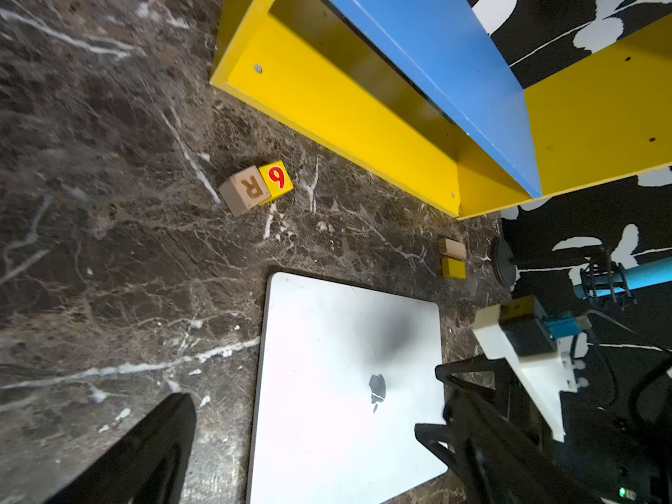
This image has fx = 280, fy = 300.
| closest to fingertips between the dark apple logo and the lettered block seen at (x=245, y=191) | The lettered block. |
